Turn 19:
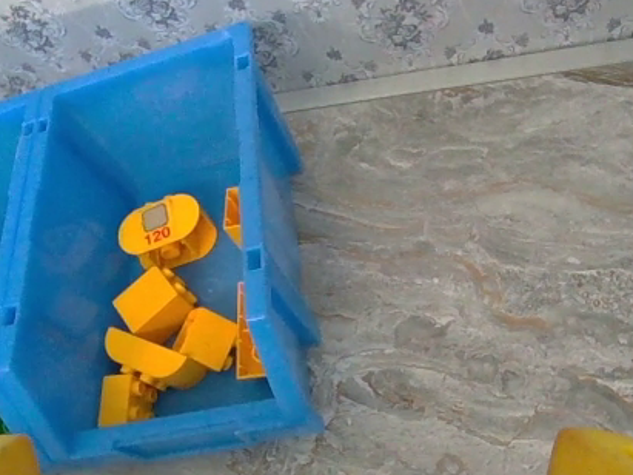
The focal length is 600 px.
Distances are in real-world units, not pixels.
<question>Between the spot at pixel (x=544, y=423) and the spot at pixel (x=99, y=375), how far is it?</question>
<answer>Around 0.265 metres.</answer>
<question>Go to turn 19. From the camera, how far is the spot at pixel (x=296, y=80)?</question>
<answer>Around 0.505 metres.</answer>
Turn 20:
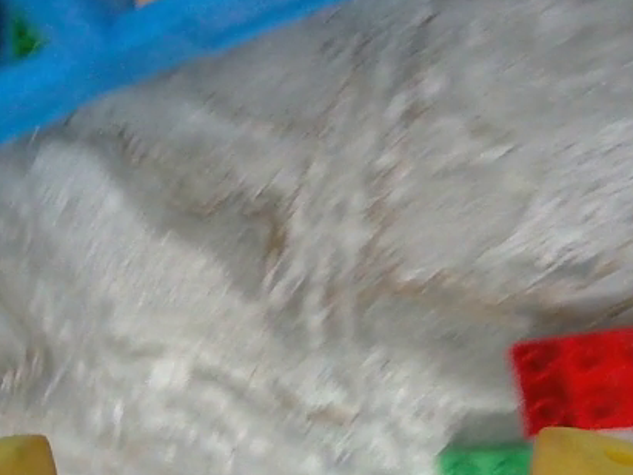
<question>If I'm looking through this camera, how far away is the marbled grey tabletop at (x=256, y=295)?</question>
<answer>Around 0.273 metres.</answer>
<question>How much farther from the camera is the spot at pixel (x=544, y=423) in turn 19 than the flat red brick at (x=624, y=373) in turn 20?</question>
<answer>0.128 metres.</answer>
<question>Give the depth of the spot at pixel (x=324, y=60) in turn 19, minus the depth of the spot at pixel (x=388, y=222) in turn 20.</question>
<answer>0.232 metres.</answer>
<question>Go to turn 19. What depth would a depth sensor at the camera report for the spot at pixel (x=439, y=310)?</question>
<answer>Around 0.371 metres.</answer>
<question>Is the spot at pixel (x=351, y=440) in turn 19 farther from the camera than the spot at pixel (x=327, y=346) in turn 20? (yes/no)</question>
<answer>Yes.</answer>
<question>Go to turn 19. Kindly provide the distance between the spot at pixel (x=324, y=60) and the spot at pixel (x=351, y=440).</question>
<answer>Around 0.294 metres.</answer>
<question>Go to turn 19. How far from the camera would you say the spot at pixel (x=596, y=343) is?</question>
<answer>Around 0.339 metres.</answer>
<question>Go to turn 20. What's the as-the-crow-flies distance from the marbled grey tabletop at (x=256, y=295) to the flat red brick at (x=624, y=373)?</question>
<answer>Around 0.148 metres.</answer>
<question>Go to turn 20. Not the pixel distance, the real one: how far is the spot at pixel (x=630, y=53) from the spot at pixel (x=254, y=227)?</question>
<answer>Around 0.166 metres.</answer>
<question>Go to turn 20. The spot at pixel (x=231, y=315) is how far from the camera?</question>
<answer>Around 0.276 metres.</answer>
